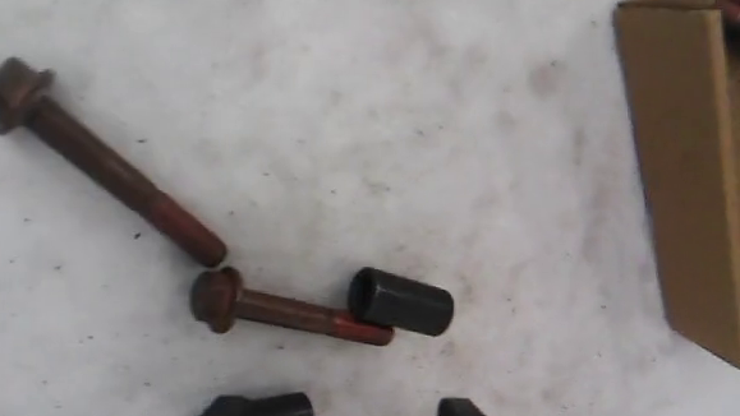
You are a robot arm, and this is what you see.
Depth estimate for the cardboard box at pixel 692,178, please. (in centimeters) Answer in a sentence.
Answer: The distance between the lens and the cardboard box at pixel 692,178 is 23.2 cm.
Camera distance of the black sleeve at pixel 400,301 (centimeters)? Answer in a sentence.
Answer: The black sleeve at pixel 400,301 lies at roughly 21.0 cm from the camera.
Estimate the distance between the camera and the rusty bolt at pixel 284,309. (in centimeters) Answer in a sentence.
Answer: Relative to the camera, the rusty bolt at pixel 284,309 sits at a depth of 19.9 cm.
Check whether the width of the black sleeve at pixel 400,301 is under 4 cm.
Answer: Yes
